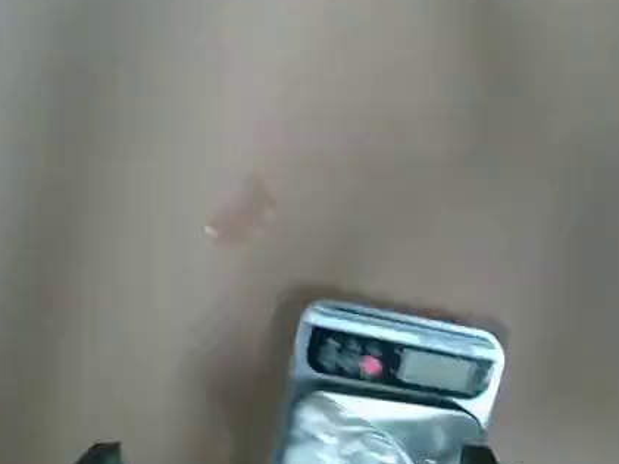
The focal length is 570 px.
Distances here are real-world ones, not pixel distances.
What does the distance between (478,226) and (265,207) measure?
6.15 inches

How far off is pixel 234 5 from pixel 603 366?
38.4 cm

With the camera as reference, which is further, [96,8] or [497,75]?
[497,75]

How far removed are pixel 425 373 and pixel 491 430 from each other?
3.41 inches

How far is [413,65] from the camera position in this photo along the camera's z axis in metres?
0.41

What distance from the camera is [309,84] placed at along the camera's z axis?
39.7 centimetres

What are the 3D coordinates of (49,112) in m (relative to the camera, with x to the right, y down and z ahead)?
(-0.168, -0.077, 0.377)

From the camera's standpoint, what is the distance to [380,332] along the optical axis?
1.277 feet

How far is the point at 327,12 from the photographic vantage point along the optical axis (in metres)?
0.40

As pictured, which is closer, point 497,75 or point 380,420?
point 380,420

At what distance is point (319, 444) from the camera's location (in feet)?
1.23

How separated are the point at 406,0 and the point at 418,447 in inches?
12.25

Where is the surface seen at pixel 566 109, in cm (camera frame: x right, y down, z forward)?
(19.0, -9.1, 42.1)

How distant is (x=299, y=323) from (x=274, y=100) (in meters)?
0.15

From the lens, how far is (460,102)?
0.41m

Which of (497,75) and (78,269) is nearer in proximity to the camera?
(78,269)

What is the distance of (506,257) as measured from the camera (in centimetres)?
42.1

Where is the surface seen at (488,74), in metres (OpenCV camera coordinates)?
(0.129, -0.113, 0.412)

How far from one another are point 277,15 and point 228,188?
0.12 meters

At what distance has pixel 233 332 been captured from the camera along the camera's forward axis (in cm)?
39.9

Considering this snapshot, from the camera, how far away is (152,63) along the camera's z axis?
15.09 inches
